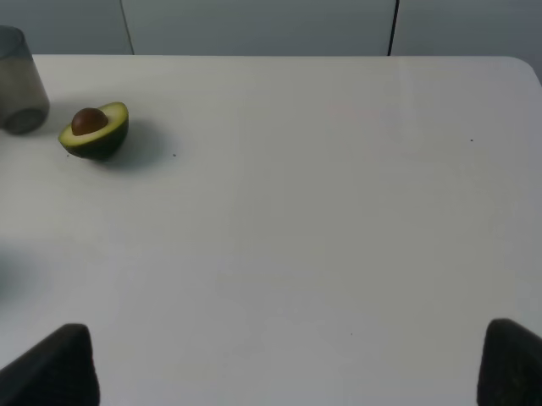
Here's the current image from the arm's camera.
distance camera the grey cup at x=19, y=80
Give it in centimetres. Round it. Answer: ~49 cm
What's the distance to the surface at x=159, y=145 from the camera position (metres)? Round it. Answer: ~0.51 m
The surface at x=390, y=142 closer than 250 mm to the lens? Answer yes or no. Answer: no
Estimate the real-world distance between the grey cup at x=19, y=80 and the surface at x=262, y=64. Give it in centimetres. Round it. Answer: ~25 cm
